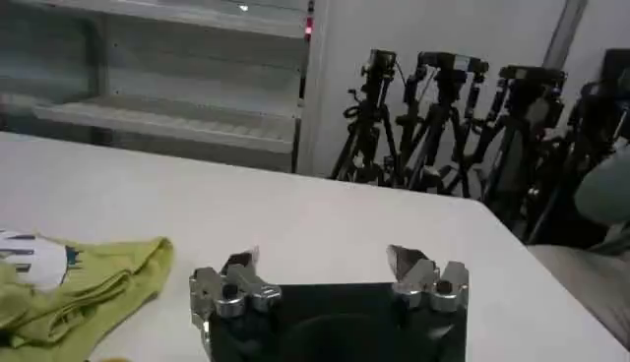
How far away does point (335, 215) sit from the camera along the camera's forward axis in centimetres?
51.9

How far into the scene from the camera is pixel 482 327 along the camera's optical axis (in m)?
0.333

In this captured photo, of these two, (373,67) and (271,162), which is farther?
(271,162)

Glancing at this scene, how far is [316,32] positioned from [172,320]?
130.9 centimetres

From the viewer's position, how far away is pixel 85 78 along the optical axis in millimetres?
1408

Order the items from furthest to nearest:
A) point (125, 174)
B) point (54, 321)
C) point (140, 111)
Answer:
point (140, 111)
point (125, 174)
point (54, 321)

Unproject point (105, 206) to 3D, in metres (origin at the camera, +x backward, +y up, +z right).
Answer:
(-0.454, -0.027, -0.300)

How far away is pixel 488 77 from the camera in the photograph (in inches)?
59.57

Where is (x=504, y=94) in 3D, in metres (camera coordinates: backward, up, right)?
(-1.314, 0.375, 0.754)

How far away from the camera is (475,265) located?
43.8 cm

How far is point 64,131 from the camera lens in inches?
57.13

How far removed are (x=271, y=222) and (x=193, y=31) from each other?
1208mm

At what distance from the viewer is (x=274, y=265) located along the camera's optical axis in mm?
383

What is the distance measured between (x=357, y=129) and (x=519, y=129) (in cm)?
60.6

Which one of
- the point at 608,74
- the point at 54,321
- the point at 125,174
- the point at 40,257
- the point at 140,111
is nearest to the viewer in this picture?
the point at 54,321

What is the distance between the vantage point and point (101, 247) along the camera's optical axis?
14.42 inches

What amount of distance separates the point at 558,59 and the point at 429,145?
83.8 cm

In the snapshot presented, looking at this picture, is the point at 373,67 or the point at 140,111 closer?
the point at 373,67

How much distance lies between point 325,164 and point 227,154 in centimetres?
47.0

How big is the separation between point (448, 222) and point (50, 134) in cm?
172.0

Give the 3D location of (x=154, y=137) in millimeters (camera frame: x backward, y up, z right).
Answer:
(-1474, 227, -750)

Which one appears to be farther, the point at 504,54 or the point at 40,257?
the point at 504,54

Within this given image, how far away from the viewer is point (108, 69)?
55.76 inches
